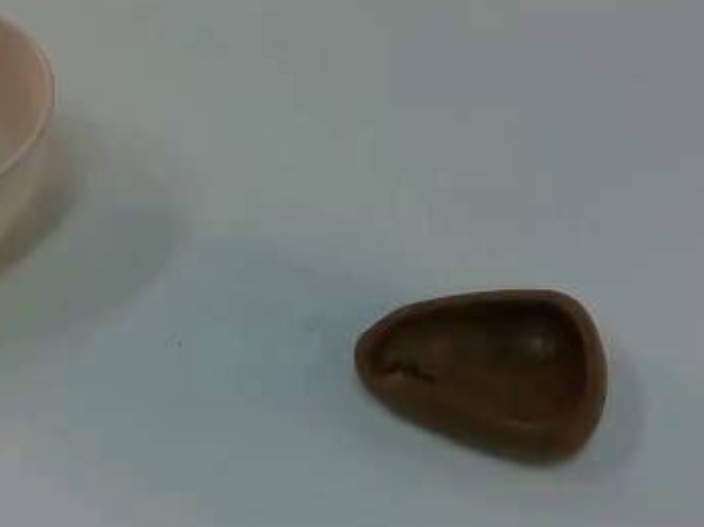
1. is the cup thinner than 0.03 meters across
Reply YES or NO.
NO
